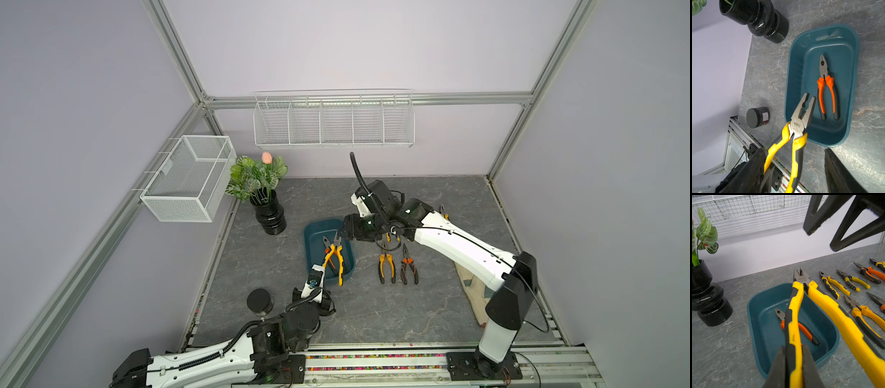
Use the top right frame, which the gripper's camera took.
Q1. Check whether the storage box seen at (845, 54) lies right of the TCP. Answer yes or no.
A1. yes

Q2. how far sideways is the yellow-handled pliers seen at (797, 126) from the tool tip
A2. right 0.5 cm

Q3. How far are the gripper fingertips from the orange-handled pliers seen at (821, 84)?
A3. about 22.0 cm

